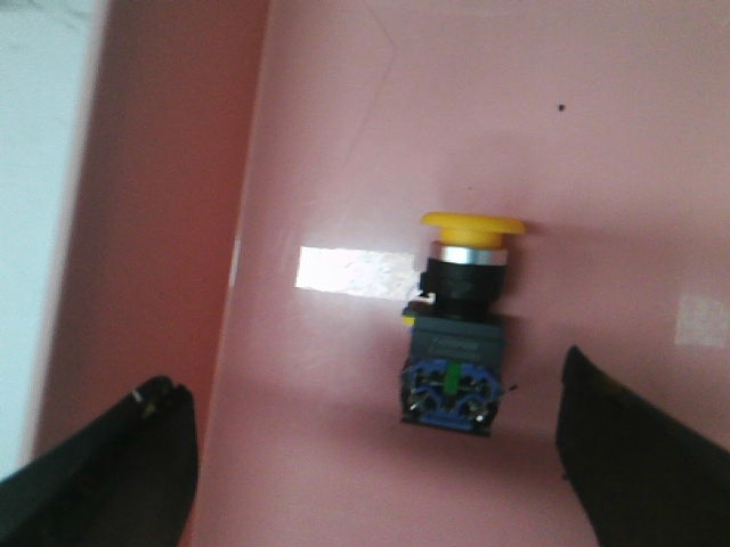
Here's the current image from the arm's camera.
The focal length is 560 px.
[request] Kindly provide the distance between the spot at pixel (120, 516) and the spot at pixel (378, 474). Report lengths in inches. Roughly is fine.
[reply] 6
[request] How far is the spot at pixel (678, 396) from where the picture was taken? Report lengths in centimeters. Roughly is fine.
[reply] 22
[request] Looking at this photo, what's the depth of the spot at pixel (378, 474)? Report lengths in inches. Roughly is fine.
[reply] 9
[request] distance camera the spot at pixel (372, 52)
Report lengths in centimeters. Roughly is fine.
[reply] 24
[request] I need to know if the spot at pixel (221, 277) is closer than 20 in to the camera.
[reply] yes
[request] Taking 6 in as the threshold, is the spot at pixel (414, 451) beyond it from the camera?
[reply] yes
